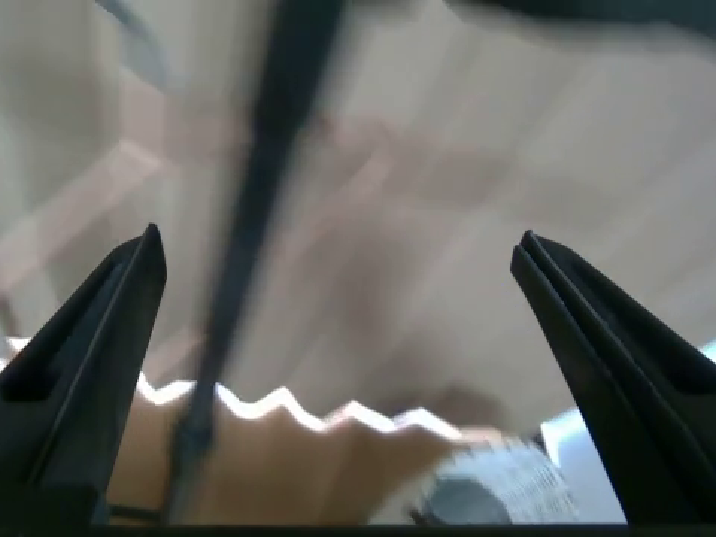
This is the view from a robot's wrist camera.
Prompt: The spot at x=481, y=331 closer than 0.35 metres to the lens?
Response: no

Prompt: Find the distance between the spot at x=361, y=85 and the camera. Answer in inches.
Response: It's roughly 19.1 inches from the lens.

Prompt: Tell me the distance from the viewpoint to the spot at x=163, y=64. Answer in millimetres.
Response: It's about 470 millimetres away.

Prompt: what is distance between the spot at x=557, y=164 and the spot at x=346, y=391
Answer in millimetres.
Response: Best guess: 726 millimetres.

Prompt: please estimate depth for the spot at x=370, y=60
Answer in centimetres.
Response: It's 46.4 centimetres away.

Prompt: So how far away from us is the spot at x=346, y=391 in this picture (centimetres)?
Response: Looks like 111.8 centimetres.

